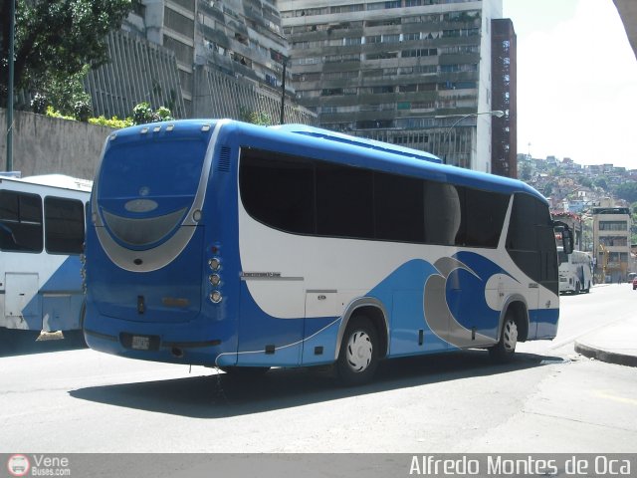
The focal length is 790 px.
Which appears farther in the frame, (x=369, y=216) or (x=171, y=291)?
(x=369, y=216)

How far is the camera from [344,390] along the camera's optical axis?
10312mm

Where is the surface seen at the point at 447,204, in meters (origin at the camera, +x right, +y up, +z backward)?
(2.04, 0.54, -12.56)

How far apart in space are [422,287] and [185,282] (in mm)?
4452

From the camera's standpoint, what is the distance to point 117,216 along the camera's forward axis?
30.6ft

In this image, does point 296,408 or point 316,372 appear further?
point 316,372

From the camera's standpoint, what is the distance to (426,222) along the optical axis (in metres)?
12.1

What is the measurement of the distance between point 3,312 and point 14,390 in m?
4.49

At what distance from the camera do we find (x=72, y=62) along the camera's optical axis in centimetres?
2827

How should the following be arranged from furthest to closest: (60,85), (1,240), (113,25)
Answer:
(60,85), (113,25), (1,240)

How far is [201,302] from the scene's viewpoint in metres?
8.55

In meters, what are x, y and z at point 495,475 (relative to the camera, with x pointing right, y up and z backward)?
(1.44, -1.92, -6.44)

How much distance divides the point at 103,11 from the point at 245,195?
21.0 m

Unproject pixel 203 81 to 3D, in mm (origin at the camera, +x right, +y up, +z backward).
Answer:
(-11508, 15793, -79375)

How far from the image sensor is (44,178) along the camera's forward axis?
15.6 metres

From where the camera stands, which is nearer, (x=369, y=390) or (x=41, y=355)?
(x=369, y=390)

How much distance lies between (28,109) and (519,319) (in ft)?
101

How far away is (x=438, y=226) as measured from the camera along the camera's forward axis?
12.4m

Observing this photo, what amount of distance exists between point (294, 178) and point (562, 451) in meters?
4.35

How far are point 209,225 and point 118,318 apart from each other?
5.54ft

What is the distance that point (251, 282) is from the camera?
8875mm

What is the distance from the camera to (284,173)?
31.0 ft

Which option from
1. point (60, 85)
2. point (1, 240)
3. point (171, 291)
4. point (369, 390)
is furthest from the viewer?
point (60, 85)
